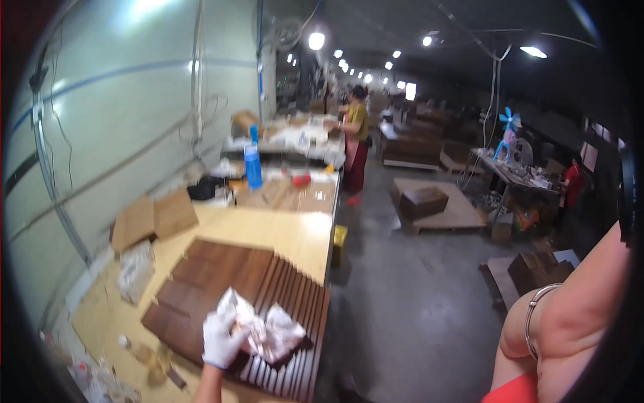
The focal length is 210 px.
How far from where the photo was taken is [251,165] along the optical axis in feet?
4.136

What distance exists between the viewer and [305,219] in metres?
1.039

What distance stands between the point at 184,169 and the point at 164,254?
98.1 cm

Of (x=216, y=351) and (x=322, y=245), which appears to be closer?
(x=216, y=351)

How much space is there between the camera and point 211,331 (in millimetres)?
328

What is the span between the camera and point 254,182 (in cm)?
131.3

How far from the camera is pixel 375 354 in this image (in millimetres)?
1074

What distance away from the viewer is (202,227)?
3.074 ft

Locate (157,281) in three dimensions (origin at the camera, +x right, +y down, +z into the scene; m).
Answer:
(-0.692, 0.363, 0.613)

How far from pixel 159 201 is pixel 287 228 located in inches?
34.37

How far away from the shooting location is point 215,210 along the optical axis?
3.555 ft

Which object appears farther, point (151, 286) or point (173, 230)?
point (173, 230)

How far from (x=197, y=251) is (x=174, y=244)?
1.141 feet

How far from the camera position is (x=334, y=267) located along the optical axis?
1.722 m

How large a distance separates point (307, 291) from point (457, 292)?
1.548 meters

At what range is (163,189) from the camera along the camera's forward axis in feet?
3.699

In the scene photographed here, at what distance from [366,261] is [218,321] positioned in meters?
1.668

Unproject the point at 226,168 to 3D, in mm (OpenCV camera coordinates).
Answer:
(-715, -208, 1440)

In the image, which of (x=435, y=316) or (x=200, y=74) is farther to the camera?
(x=200, y=74)

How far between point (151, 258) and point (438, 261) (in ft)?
7.307

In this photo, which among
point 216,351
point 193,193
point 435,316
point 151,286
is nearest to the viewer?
point 216,351

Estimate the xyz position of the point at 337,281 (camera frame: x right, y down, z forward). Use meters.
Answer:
(0.143, 0.724, 1.649)

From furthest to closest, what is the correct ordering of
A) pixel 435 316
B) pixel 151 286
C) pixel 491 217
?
pixel 491 217
pixel 435 316
pixel 151 286
